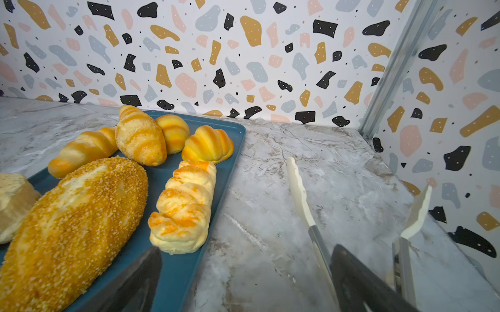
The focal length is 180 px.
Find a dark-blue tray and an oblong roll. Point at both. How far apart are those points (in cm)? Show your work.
Dark-blue tray: pixel (179, 268), depth ≈ 17.7 cm
Oblong roll: pixel (139, 134), depth ≈ 25.8 cm
Gap in the image plane ≈ 16.2 cm
Depth gap = 25.8 - 17.7 = 8.1 cm
Distance = √(gap in the image plane² + depth gap²) = √(16.2² + 8.1²) = 18.1 cm
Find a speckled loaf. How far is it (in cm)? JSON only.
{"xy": [79, 225], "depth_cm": 14.9}
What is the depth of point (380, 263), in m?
0.20
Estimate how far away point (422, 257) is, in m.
0.21
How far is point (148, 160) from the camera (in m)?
0.25
